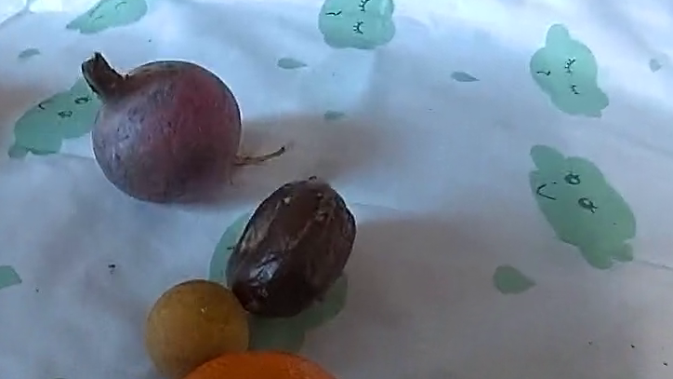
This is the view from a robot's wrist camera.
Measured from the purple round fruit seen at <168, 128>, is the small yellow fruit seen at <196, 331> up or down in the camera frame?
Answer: down
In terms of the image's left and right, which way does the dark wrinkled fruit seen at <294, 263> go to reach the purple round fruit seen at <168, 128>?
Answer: left
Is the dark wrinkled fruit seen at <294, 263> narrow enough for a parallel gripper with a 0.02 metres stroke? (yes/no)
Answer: no
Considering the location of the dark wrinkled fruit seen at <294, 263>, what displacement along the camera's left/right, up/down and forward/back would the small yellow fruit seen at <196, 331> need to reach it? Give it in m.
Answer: 0.024 metres to the right, 0.017 metres up, 0.003 metres forward
